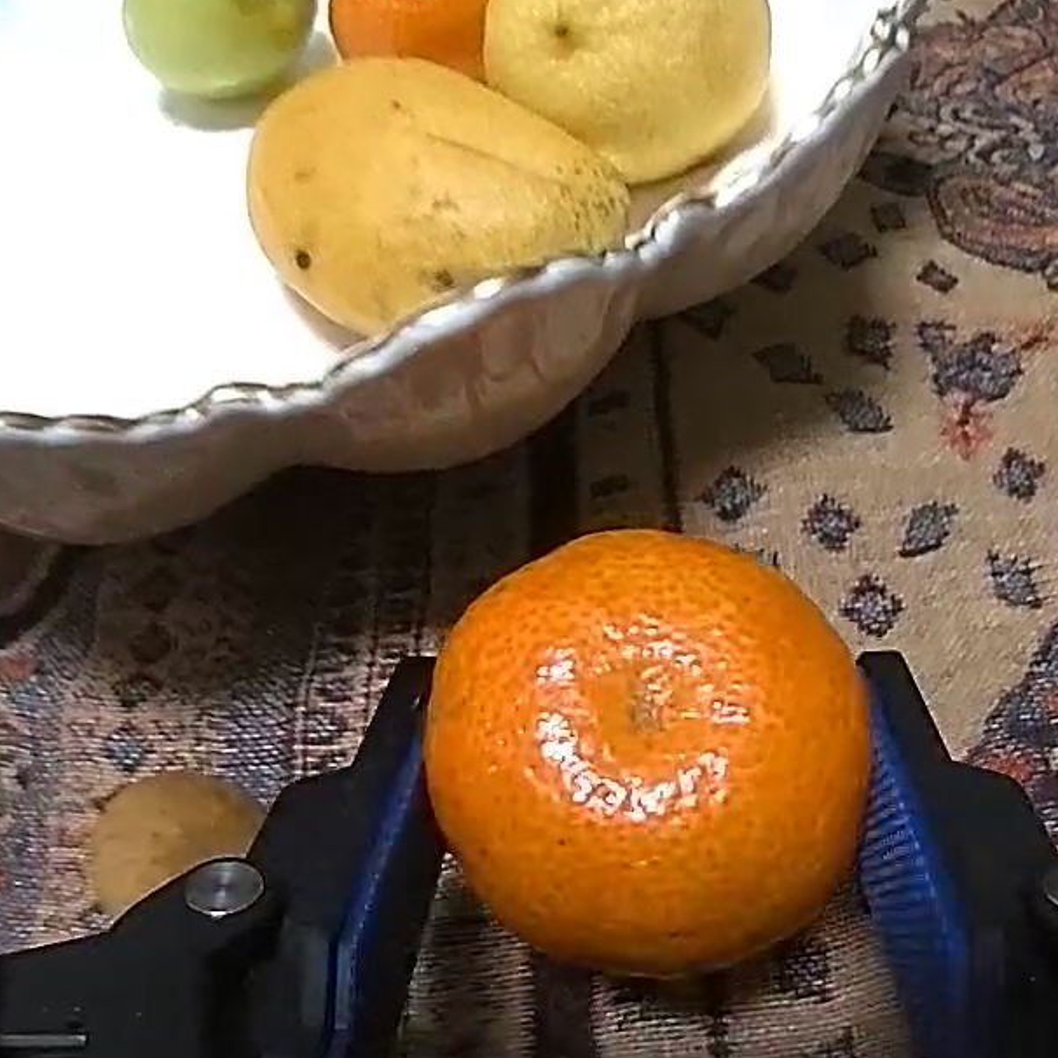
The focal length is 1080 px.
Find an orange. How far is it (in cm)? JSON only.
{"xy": [645, 721], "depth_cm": 9.2}
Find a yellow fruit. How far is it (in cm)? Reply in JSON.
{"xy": [625, 28], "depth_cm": 17.6}
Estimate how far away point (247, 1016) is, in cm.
6.4
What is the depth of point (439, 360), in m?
0.112
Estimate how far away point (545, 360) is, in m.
0.126
